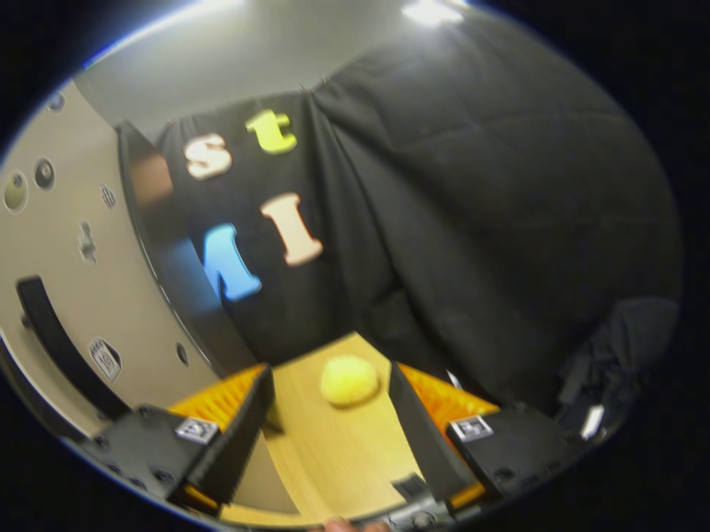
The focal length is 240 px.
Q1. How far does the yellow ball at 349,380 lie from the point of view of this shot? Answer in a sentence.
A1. It's about 0.554 m away.

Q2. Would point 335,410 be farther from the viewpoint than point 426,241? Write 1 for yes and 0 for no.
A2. 0

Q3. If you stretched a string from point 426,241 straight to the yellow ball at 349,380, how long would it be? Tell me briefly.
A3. Best guess: 0.552 m.

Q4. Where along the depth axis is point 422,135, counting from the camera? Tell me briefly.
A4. 0.666 m.

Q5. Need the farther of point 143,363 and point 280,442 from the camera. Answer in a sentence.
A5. I think point 280,442.

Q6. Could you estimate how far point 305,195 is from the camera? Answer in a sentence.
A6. Its depth is about 0.907 m.

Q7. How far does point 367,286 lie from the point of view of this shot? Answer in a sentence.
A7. That's 0.953 m.

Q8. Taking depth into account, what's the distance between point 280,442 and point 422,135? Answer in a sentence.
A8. My estimate is 1.139 m.

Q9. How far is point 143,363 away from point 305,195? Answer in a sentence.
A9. My estimate is 0.869 m.

